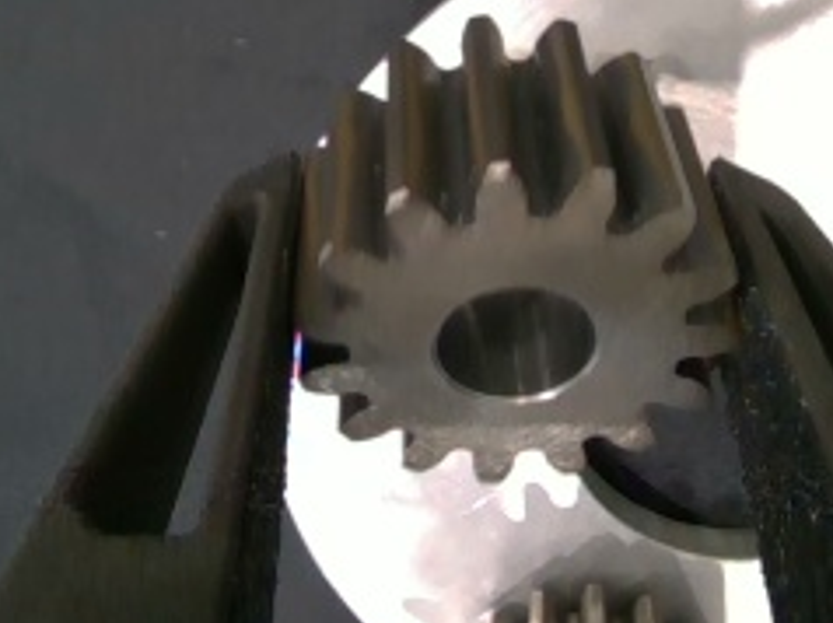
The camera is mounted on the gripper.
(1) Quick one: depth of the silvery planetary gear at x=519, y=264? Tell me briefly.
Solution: Depth: 10.3 cm.
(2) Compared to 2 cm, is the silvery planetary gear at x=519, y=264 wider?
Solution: yes
